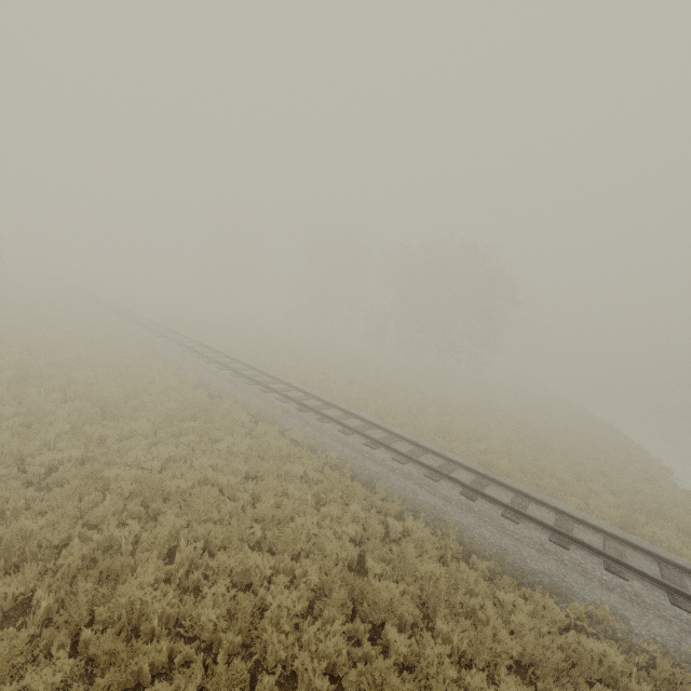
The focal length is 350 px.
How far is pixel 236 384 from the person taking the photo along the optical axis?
16.6 m

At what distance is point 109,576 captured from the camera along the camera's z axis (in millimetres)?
5969

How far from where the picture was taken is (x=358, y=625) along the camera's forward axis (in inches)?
234

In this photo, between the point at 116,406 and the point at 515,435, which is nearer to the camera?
the point at 116,406

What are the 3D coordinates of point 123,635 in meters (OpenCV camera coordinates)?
(-3.02, 3.94, 4.70)

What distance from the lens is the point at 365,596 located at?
6.18 meters

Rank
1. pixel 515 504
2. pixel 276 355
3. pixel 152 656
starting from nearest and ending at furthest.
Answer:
pixel 152 656 < pixel 515 504 < pixel 276 355

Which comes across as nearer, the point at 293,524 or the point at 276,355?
the point at 293,524

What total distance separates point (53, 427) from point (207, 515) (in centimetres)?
562

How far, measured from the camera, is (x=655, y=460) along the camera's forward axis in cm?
2278

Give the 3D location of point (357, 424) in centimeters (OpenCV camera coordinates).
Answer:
(53, 339, 1476)

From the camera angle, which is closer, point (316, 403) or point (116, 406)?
point (116, 406)

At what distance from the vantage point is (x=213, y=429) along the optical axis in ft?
37.5

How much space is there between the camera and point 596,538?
989 centimetres

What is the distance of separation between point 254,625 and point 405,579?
336 cm

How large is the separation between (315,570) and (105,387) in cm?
1116

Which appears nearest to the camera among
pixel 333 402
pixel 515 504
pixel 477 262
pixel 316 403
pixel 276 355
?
pixel 515 504
